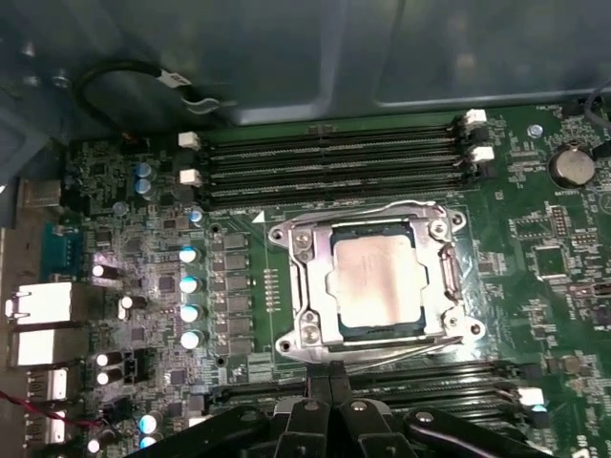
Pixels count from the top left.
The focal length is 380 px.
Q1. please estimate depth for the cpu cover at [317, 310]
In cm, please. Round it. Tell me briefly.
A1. Maybe 18 cm.

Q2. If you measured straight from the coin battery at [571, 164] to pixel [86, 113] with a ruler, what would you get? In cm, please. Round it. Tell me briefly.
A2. The distance is about 24 cm.

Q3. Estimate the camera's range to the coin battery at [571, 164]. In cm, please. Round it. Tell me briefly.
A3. The depth is 20 cm.

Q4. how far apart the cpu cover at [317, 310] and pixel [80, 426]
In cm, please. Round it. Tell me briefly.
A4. About 12 cm.

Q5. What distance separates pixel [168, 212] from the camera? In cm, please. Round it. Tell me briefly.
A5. Around 20 cm.

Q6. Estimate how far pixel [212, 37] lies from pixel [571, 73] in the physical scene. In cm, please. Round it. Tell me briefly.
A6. I get 18 cm.

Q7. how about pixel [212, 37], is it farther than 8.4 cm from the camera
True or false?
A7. true

